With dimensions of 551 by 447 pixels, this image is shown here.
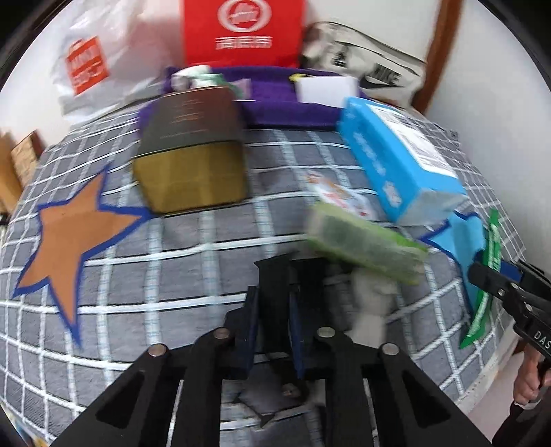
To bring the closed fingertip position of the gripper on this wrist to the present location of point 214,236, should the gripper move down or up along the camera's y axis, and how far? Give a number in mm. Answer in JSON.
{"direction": "up", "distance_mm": 37}

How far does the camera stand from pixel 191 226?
0.150 metres

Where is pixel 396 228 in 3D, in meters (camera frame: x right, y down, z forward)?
(0.113, -0.010, 0.169)

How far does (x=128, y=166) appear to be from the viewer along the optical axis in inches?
7.03

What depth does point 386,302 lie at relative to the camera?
112mm

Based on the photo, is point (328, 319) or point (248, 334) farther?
point (328, 319)

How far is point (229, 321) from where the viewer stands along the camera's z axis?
8.5 centimetres

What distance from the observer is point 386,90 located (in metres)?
0.354

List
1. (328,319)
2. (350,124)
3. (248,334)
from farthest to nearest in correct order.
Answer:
(350,124)
(328,319)
(248,334)

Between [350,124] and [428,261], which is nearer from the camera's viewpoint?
[428,261]

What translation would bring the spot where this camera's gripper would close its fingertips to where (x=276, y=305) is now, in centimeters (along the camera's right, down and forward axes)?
(0.2, 0.1, -2.2)

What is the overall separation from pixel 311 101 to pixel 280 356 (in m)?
0.299

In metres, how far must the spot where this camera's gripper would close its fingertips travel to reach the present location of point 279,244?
0.037

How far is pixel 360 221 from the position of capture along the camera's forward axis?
0.106 meters

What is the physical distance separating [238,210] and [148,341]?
0.377 ft

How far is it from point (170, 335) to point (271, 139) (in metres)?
0.210

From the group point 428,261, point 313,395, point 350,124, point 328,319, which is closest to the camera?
point 313,395

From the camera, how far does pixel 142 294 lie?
11.8 cm

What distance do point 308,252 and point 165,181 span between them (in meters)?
0.111

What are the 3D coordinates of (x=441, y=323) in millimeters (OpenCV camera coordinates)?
(143, 71, 125)

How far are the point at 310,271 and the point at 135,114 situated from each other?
0.350 m

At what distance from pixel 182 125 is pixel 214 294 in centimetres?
11.5

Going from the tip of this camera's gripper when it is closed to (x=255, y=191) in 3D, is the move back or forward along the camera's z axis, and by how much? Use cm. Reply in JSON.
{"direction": "forward", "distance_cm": 4.3}

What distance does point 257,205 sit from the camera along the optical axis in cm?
16.6

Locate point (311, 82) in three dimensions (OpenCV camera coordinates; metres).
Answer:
(0.054, -0.215, 0.228)

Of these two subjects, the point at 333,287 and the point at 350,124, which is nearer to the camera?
the point at 333,287

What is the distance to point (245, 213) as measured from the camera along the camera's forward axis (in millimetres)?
161
